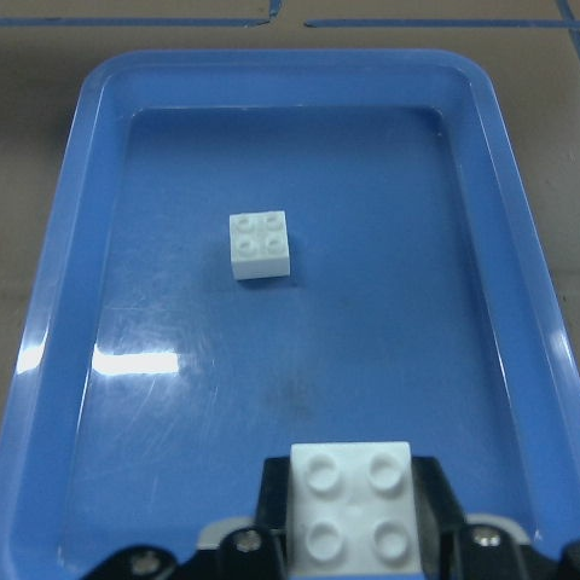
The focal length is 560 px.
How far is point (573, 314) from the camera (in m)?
0.312
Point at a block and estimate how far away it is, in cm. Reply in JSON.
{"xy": [256, 235], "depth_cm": 30.8}
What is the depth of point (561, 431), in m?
0.251
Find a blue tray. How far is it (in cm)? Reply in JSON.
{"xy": [166, 375], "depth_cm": 28.8}
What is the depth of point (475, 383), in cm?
28.9
